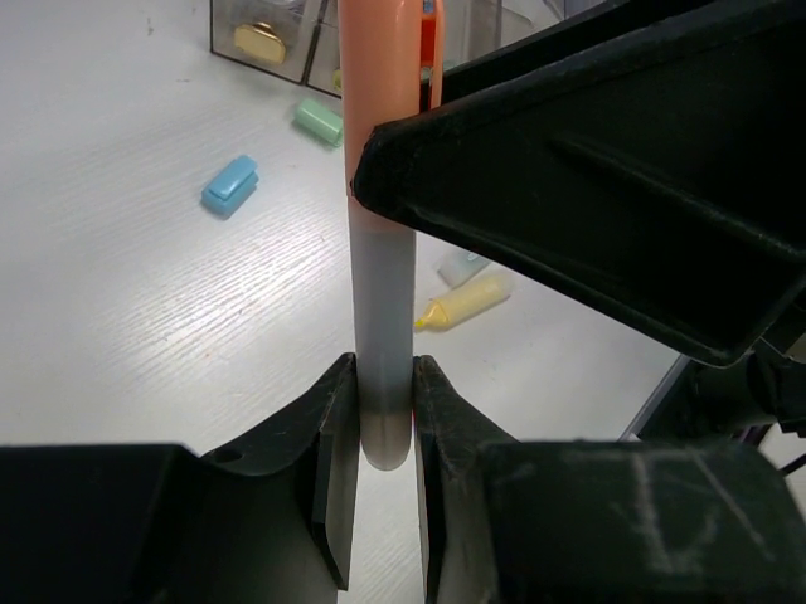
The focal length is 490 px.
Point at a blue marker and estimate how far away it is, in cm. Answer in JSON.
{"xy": [233, 185], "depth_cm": 35.3}
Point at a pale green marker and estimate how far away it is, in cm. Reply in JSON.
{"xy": [315, 118], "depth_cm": 40.0}
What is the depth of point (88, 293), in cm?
30.9
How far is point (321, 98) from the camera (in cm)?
42.8
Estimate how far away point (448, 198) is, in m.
0.087
